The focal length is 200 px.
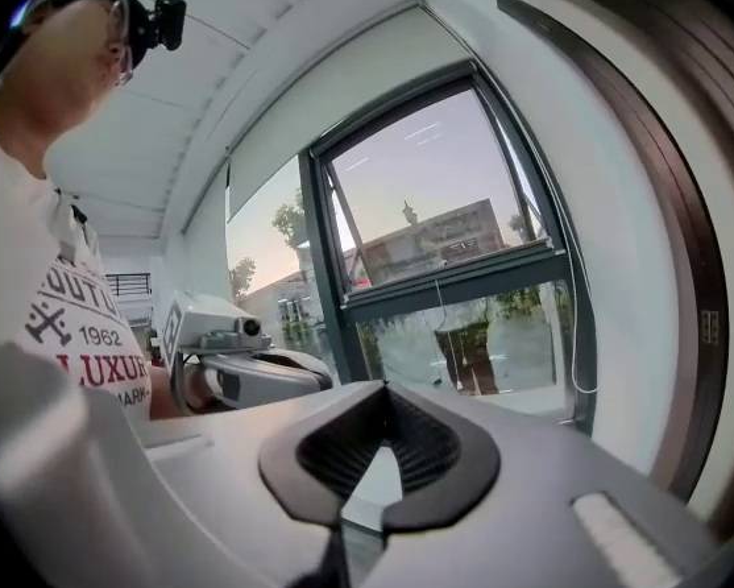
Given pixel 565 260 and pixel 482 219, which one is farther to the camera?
pixel 482 219

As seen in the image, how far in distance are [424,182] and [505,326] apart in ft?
2.029

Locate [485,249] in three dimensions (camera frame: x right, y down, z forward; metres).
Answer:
(0.389, -0.145, 0.578)

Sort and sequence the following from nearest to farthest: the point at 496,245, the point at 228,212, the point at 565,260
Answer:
the point at 565,260 < the point at 496,245 < the point at 228,212

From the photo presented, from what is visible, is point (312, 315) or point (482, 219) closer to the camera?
point (482, 219)

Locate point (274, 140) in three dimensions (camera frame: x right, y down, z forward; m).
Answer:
(-0.562, -0.884, 0.944)

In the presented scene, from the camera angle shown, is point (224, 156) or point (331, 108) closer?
point (331, 108)

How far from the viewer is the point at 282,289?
982mm

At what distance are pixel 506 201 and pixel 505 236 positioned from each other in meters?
0.123

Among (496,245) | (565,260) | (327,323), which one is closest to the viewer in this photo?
(565,260)

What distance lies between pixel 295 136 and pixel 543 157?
1086mm

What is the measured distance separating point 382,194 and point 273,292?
2.417ft

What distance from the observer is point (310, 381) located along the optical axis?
11.7cm

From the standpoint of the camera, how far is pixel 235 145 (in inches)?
48.36

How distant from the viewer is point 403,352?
84.2cm

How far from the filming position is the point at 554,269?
17.11 inches

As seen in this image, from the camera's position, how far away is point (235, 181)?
1.209 m

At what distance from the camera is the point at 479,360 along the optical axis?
68.7 cm

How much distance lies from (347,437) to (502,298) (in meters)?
0.740

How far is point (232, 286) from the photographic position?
1264mm

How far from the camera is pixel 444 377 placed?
764 mm

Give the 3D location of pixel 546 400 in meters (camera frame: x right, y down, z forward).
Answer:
(0.693, 0.435, 0.553)

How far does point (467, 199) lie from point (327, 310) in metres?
0.685
